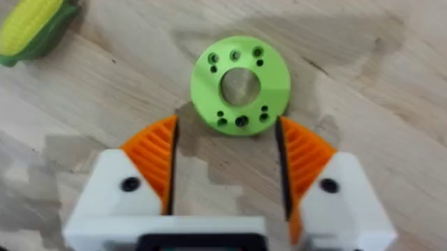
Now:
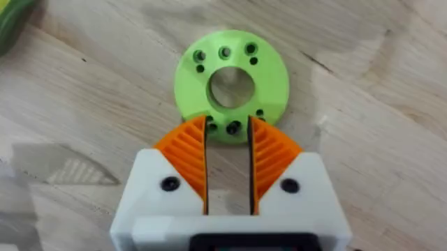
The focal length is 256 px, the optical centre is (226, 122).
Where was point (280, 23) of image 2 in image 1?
[283, 32]
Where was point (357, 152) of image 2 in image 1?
[353, 147]
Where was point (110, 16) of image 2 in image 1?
[138, 24]
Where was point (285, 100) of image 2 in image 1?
[287, 99]
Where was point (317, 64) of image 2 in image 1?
[315, 67]
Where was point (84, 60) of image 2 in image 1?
[113, 61]
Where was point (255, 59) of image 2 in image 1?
[261, 61]
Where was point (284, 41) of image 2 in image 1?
[287, 47]
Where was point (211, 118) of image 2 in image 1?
[222, 113]
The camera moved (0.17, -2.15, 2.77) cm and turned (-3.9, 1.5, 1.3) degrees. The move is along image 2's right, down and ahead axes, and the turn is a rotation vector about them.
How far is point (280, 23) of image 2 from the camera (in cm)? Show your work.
Same point in image 1: (283, 32)
Lens distortion: small
Corrected for the turn = (283, 32) rotated by (3.9, -1.5, -1.3) degrees = (275, 11)
Shift in y = 11 - 23 = -12 px
Pixels from centre = 11 - 122 = -111 px
Depth = (focal length × move down - pixels from centre × move ahead) / shift = (256 × (-2.15) - (-111) × 2.77) / (-12) = (-550.4 - (-307.47)) / (-12) = -242.93 / (-12) = 20.2 cm
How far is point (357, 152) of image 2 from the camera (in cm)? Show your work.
Same point in image 1: (353, 147)
Lens distortion: small
Corrected for the turn = (353, 147) rotated by (3.9, -1.5, -1.3) degrees = (345, 127)
Shift in y = 127 - 152 = -25 px
Pixels from centre = 127 - 122 = 5 px
Depth = (focal length × move down - pixels from centre × move ahead) / shift = (256 × (-2.15) - 5 × 2.77) / (-25) = (-550.4 - 13.85) / (-25) = -564.25 / (-25) = 22.6 cm
